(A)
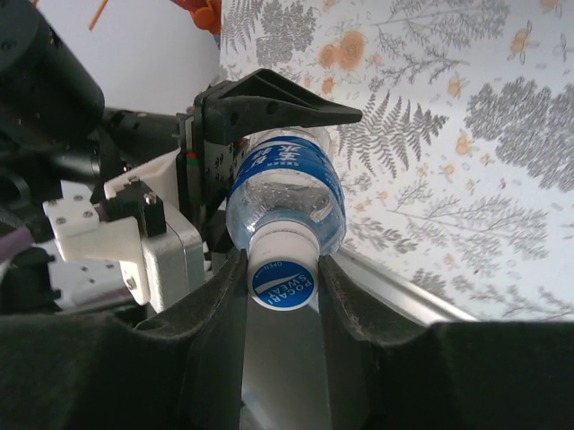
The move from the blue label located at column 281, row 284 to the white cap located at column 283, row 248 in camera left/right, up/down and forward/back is 0.1 cm right, 1.4 cm up and 0.0 cm back.
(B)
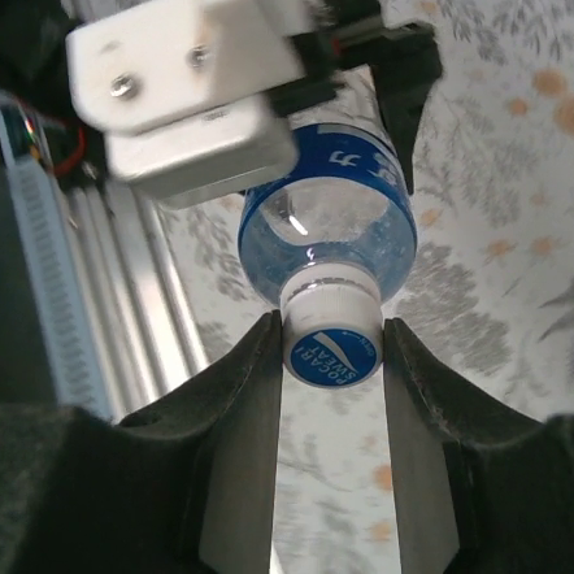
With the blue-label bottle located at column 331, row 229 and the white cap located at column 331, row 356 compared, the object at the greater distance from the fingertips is the blue-label bottle.
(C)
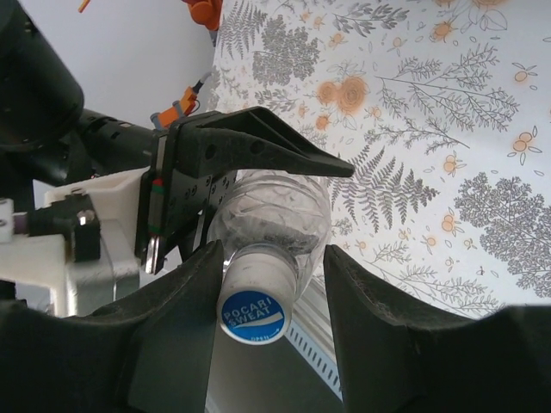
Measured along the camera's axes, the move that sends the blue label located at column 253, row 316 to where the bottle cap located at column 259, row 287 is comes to 0.2 cm right, 1.1 cm up and 0.3 cm back.
